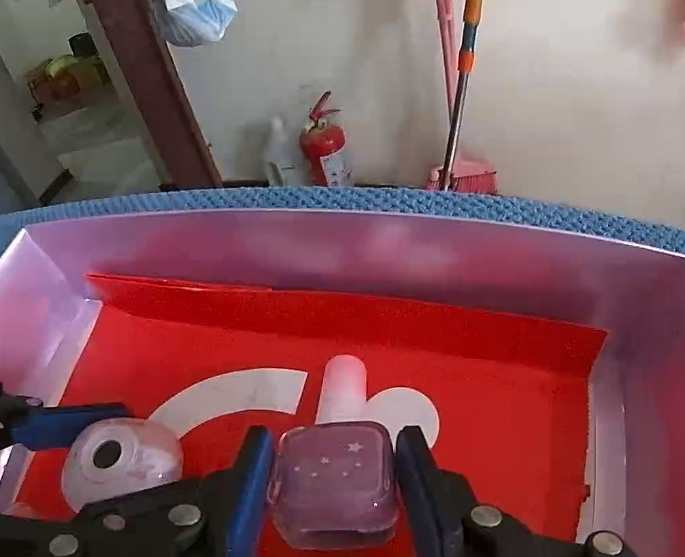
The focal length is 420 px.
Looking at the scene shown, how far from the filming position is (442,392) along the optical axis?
0.154 m

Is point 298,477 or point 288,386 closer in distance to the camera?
point 298,477

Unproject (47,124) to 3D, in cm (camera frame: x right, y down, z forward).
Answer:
(-273.0, -155.9, 302.9)

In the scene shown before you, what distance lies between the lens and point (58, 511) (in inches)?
5.55

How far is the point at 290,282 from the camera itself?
0.545 feet

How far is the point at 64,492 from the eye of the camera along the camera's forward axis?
0.391 ft

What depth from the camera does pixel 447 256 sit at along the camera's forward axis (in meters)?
0.137

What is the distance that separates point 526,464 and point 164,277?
0.175 meters

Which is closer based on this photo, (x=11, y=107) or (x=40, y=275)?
(x=40, y=275)

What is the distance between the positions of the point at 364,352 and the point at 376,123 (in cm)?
106.2

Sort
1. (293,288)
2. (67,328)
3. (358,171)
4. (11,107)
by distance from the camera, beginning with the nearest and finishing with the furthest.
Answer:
(293,288)
(67,328)
(358,171)
(11,107)

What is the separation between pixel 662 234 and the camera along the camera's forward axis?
200 millimetres

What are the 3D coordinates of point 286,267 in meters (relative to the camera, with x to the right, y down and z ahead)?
(-0.022, -0.004, 0.161)

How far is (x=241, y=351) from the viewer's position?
0.601ft

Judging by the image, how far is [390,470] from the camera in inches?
4.05

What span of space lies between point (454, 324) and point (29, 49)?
506.3cm

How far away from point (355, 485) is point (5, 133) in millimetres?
2324
